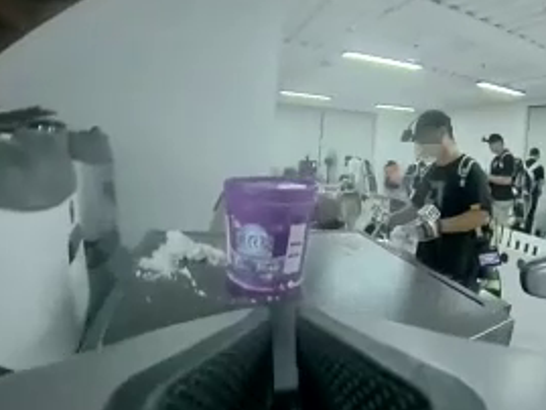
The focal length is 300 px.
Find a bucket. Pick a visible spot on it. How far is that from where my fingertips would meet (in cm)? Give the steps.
Where the fingertips would meet: pixel (301, 301), depth ≈ 11.0 cm
Bucket: pixel (270, 210), depth ≈ 45.0 cm
Forward = object depth - fingertip depth = 45.0 - 11.0 = 34.0 cm
Right of the fingertips ≈ -2.3 cm
Down from the fingertips ≈ 1.9 cm
Distance = √(forward² + right² + down²) = √(34.0² + (-2.3)² + 1.9²) = 34.1 cm
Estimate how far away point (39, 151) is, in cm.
47.2
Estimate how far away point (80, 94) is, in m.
1.352
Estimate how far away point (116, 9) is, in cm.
136.0
